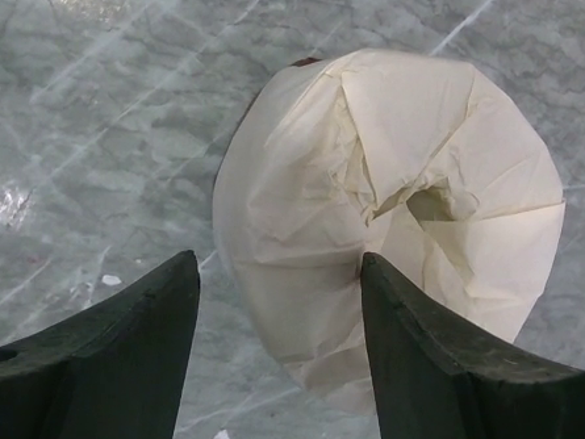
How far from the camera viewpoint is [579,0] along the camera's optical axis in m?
0.278

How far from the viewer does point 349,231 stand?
13.8cm

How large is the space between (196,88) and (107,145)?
0.048 m

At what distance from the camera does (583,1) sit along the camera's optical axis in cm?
27.9

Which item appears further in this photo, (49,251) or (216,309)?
(216,309)

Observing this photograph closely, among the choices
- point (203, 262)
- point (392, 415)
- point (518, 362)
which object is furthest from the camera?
point (203, 262)

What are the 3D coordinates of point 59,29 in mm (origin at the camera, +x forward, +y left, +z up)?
(217, 99, 81)

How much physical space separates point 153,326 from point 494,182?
0.365ft

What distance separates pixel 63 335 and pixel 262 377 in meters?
0.204

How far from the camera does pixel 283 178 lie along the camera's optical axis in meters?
0.140

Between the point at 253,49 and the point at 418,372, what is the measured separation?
0.194 m

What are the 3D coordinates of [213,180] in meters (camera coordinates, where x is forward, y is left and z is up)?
(0.249, 0.038, 0.019)

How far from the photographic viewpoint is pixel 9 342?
0.242 m

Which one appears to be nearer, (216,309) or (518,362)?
(518,362)

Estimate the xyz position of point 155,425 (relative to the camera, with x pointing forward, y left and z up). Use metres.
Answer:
(0.109, 0.028, -0.043)

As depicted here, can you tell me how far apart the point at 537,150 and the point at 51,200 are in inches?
7.84

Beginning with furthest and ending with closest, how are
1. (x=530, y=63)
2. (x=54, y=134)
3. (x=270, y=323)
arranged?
(x=530, y=63), (x=54, y=134), (x=270, y=323)

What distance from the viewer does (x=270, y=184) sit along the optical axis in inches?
5.53

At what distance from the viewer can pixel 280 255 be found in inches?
5.50

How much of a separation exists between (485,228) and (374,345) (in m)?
0.061

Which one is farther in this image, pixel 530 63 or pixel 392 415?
pixel 530 63

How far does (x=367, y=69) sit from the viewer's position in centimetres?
14.2

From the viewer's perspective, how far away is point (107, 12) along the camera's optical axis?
220 mm
